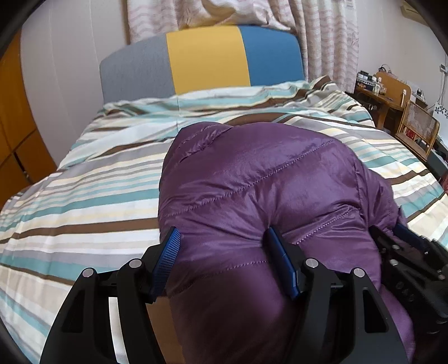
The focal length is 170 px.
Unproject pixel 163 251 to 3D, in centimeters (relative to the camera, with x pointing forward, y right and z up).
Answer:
(8.5, -3.4, -3.5)

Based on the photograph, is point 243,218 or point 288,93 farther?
point 288,93

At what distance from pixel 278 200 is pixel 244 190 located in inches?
1.00

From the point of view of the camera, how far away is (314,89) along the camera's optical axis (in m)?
0.695

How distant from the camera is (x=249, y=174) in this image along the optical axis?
0.128m

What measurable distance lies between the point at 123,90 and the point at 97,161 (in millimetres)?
588

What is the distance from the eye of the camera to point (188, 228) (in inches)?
4.56

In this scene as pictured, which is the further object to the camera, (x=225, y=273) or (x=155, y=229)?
(x=155, y=229)

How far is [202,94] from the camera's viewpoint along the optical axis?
70.9 cm

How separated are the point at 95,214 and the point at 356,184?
1.062 feet

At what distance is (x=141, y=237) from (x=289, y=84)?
0.982 m

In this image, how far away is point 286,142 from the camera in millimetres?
141

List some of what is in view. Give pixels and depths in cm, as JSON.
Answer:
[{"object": "purple quilted jacket", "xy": [266, 173], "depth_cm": 12.8}, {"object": "striped bed cover", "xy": [84, 196], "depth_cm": 21.8}]

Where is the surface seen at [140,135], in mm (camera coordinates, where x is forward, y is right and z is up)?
(398, -219, 134)

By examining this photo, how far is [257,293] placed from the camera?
7.7 centimetres

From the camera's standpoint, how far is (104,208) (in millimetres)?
208

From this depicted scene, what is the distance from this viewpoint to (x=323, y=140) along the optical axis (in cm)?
14.1

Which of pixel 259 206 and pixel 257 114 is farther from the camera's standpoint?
pixel 257 114
